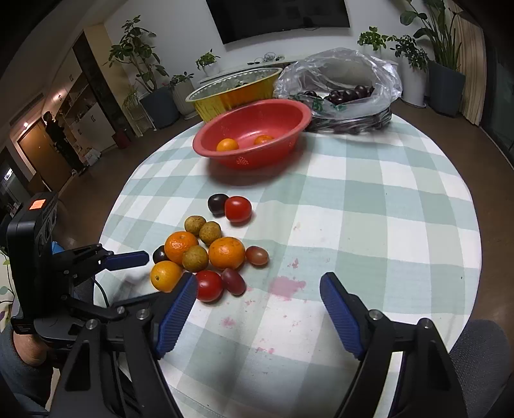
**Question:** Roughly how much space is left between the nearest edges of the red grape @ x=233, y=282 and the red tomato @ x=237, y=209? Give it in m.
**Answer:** Approximately 0.063 metres

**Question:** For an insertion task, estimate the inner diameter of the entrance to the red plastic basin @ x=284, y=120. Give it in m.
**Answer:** Approximately 0.181 metres

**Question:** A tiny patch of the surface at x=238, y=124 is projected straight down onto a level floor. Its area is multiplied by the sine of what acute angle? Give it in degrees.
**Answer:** Approximately 25°

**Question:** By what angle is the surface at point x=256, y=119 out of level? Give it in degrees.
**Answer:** Approximately 62°

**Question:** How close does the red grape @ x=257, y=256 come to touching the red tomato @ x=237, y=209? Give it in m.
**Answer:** Approximately 0.043 metres

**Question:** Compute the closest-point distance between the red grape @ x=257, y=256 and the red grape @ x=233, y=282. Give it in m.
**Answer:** Approximately 0.017 metres

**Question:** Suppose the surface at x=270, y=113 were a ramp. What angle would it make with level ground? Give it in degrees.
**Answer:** Approximately 67°

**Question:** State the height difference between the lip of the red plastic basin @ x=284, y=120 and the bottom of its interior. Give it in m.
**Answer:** Approximately 0.055 metres

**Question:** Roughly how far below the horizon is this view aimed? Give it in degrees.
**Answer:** Approximately 46°

